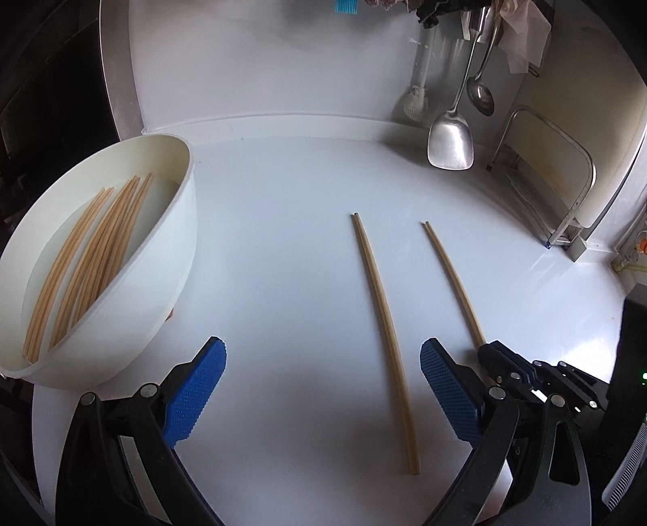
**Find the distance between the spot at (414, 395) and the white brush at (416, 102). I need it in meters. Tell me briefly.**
It comes to 0.409 meters.

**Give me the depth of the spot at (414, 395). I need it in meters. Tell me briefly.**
Roughly 0.151 meters from the viewpoint.

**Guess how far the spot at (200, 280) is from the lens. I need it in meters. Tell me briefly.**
0.193 meters, roughly.

